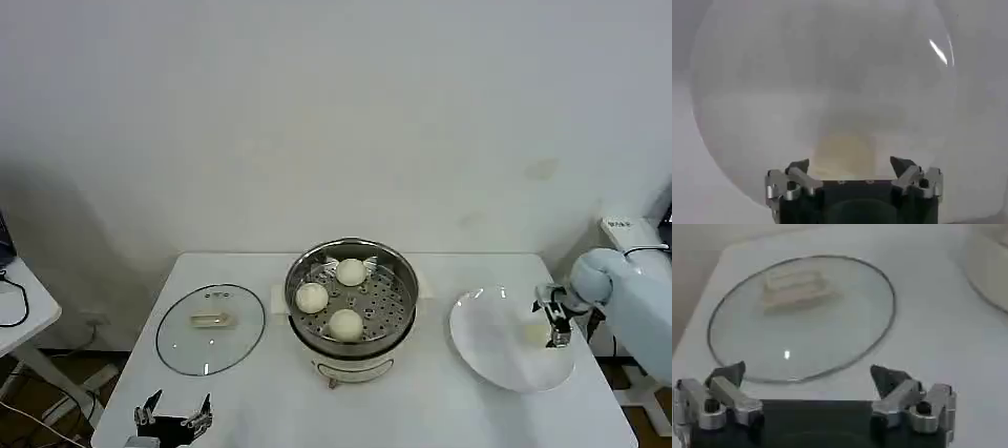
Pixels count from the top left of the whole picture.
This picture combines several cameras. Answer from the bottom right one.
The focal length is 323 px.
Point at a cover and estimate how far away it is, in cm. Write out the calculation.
Pixel: (802, 317)
Endpoints: (710, 349), (891, 289)
Size in pixels = √((891 − 710)² + (349 − 289)²) = 191 px
Actual size ≈ 27.7 cm
Depth = focal length × actual size ÷ size in pixels = 323 × 27.7 ÷ 191 = 46.8 cm
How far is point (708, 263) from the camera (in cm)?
80.3
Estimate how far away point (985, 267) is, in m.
0.377
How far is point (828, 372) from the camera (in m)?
0.382
